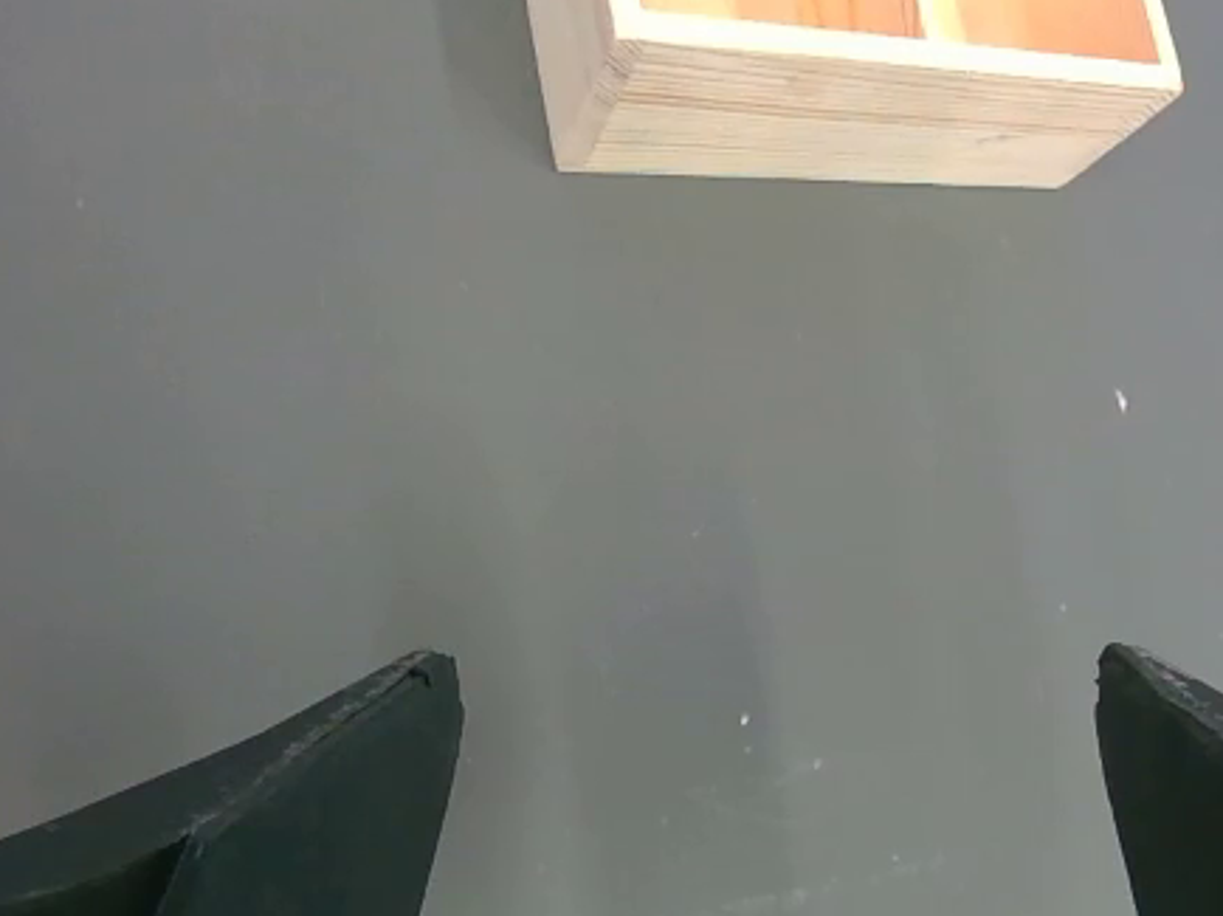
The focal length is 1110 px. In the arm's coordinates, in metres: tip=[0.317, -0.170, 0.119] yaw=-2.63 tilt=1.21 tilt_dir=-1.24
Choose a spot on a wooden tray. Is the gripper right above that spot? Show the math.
Wooden tray: at (987, 60)
Spot straight below the gripper: (554, 756)
Offset right in the image ~ 0.083 m
Offset up in the image ~ 0.163 m
Image right, in the arm's axes = (cos(yaw), sin(yaw)) = (cos(-2.63), sin(-2.63)) = (-0.872, -0.490)
Image up, in the arm's axes = (-sin(yaw), cos(yaw)) = (0.490, -0.872)
Move = offset right * image right + offset up * image up = 0.083 * (-0.872, -0.490) + 0.163 * (0.490, -0.872) = (0.007, -0.183) m
Goal = tip + move = (0.317, -0.170) + (0.007, -0.183) = (0.324, -0.353) m
Length of the move = sqrt(0.007**2 + (-0.183)**2) = 0.183 m
Lined up (within 0.02 m)? 0.183 >= 0.02, so no
